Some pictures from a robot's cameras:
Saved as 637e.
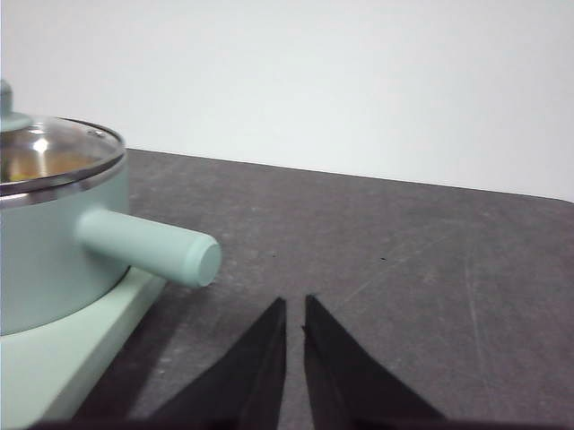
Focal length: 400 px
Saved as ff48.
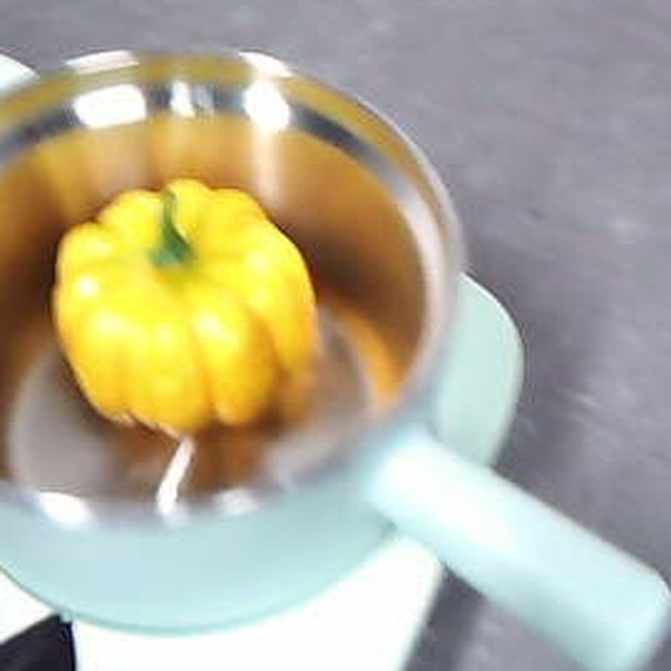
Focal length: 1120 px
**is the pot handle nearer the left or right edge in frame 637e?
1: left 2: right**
1

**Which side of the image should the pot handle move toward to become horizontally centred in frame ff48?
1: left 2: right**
1

